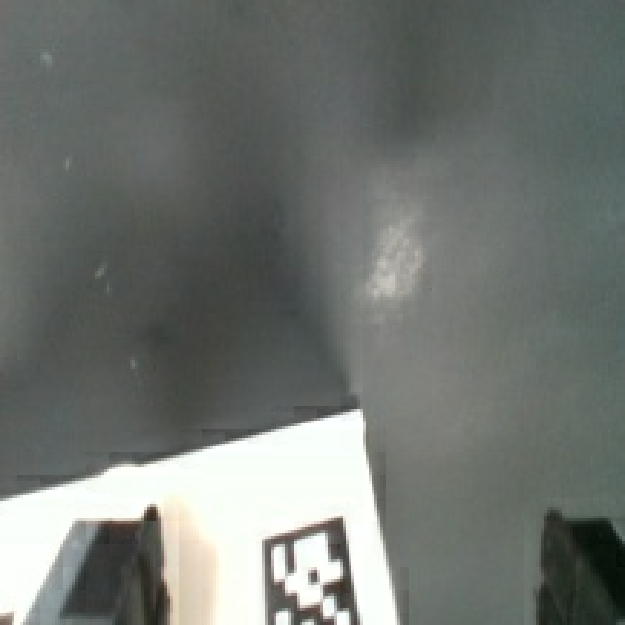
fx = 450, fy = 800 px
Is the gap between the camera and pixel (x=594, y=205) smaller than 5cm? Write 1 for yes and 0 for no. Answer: 0
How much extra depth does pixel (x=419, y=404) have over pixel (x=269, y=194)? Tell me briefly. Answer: Something like 2.6cm.
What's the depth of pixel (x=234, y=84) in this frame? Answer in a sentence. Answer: I'd estimate 9.7cm.
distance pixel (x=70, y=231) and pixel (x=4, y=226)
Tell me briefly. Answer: Around 1.3cm.
